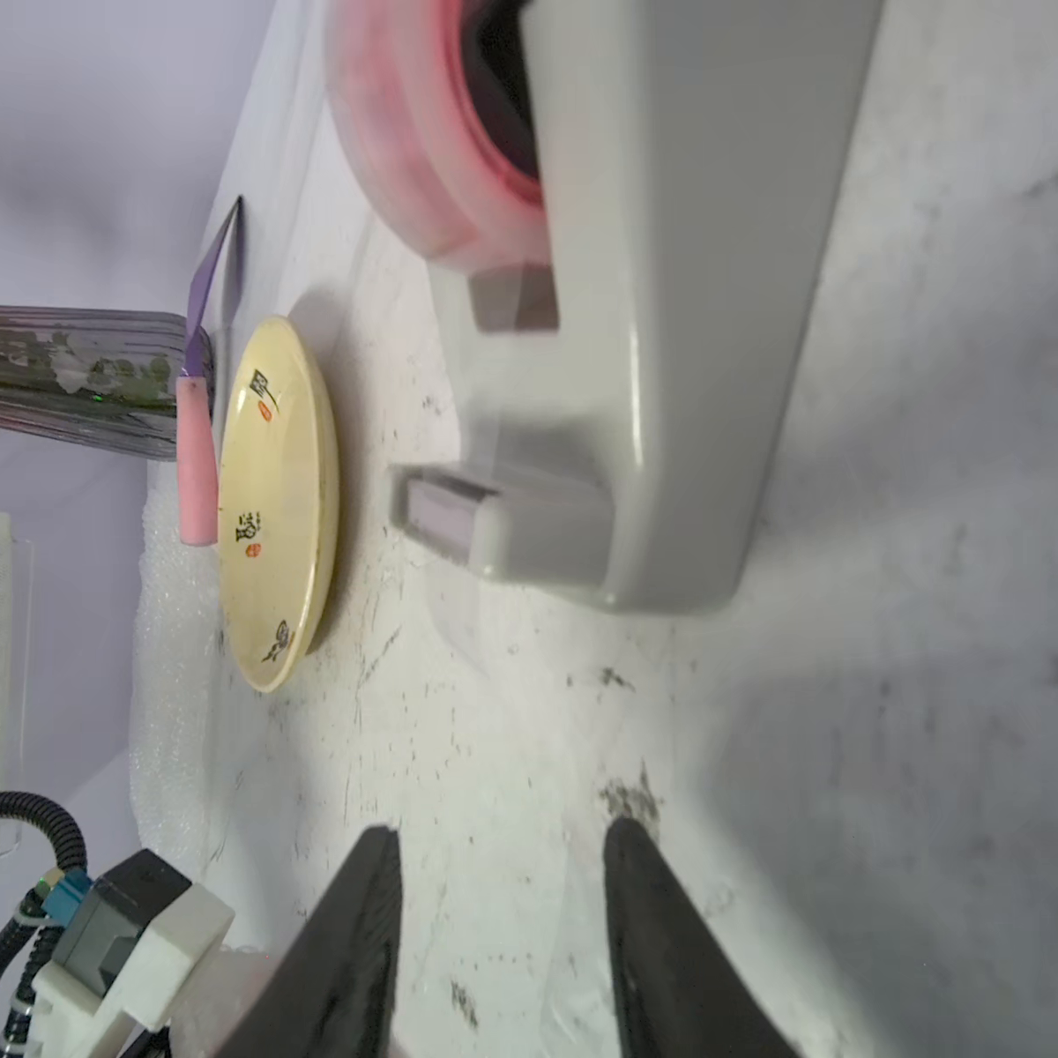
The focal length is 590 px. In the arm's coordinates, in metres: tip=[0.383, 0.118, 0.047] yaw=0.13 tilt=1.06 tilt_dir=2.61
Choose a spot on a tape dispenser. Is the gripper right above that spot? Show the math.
Tape dispenser: pixel (649, 365)
Spot straight below the gripper: (641, 815)
Offset right in the image ≈ 0.030 m
Offset up in the image ≈ 0.068 m
Image right, in the arm's axes = (cos(yaw), sin(yaw)) = (cos(0.13), sin(0.13)) = (0.992, 0.130)
Image up, in the arm's axes = (-sin(yaw), cos(yaw)) = (-0.130, 0.992)
Move = offset right × image right + offset up × image up = 0.030 × (0.992, 0.130) + 0.068 × (-0.130, 0.992) = (0.021, 0.071) m
Goal = tip + move = (0.383, 0.118) + (0.021, 0.071) = (0.404, 0.189) m
Distance to move = √(0.021² + 0.071²) = 0.074 m
Lined up (within 0.02 m)? 0.074 ≥ 0.02, so no
